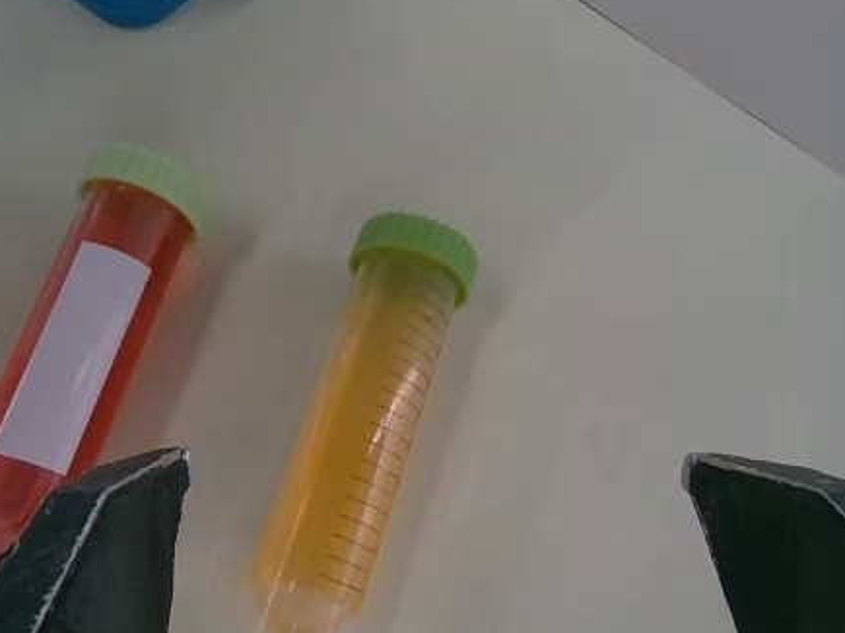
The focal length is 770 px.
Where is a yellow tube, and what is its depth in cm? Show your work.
Location: (366, 430)
Endpoints: (306, 420), (408, 452)
Size in pixels = √((408 - 306)² + (452 - 420)²) = 107 px
Physical size ≈ 2.6 cm
Distance = focal length · physical size / size in pixels = 770 · 2.6 / 107 = 18.7 cm
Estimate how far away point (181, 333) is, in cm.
21.4
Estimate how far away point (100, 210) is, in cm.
19.2
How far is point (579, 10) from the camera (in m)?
0.282
